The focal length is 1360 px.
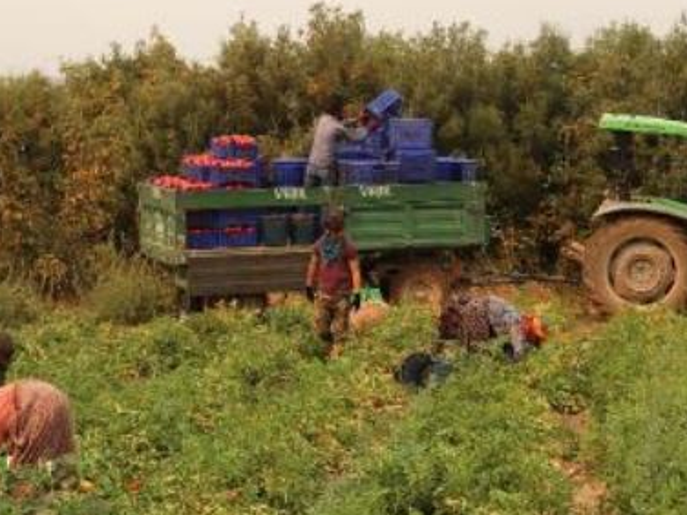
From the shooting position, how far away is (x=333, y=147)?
15.7 m

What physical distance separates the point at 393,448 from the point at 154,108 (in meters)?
12.8

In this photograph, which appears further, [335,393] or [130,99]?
[130,99]

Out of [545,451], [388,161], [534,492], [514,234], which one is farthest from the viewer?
[514,234]

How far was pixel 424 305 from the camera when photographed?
15.6 metres

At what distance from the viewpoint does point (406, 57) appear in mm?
20919

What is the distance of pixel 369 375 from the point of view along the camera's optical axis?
12.0m

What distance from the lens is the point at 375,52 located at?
21.1 metres

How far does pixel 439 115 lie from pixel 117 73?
535cm

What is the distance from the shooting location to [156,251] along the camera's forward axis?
1606 cm

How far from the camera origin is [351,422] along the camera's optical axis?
10159 mm

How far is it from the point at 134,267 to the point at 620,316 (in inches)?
238

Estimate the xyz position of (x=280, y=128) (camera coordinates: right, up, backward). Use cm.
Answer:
(-96, 197, -2087)

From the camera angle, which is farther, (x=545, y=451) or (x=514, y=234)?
(x=514, y=234)

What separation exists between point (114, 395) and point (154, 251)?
5.47m

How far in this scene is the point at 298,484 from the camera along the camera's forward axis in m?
8.37

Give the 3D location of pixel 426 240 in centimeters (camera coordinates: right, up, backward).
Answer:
(98, 20, -1596)

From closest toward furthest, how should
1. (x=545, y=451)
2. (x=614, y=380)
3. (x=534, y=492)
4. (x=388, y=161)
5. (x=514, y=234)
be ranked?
(x=534, y=492)
(x=545, y=451)
(x=614, y=380)
(x=388, y=161)
(x=514, y=234)

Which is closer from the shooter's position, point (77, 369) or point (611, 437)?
point (611, 437)

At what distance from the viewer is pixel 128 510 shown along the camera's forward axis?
736 centimetres

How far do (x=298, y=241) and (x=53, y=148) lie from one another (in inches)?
285

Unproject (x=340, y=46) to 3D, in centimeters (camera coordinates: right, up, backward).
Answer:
(-4, 322, -2090)

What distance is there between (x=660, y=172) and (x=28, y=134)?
979cm
